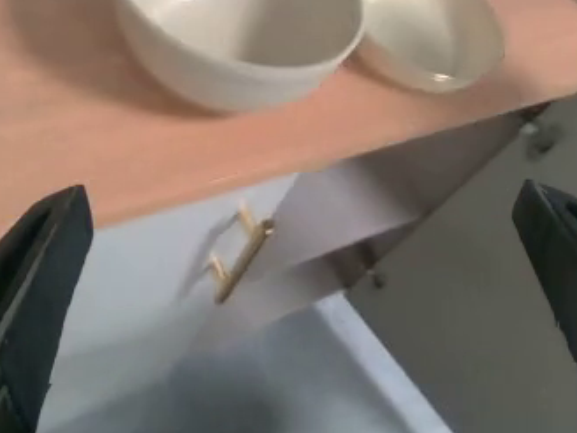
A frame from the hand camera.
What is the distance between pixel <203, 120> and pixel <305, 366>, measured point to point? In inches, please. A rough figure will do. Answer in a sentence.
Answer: The distance from pixel <203, 120> to pixel <305, 366> is 34in.
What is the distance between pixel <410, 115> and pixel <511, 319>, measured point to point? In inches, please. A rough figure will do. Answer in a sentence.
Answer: The distance from pixel <410, 115> to pixel <511, 319> is 21in.
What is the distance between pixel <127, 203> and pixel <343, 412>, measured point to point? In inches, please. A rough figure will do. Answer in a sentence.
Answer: The distance from pixel <127, 203> to pixel <343, 412> is 36in.
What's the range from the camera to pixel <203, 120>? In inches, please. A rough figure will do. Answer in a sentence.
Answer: Looking through the camera, pixel <203, 120> is about 12in away.
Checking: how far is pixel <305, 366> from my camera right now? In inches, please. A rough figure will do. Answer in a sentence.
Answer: The z-distance from the camera to pixel <305, 366> is 43in.
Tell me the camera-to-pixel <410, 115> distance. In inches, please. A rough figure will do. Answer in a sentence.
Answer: The depth of pixel <410, 115> is 15in.
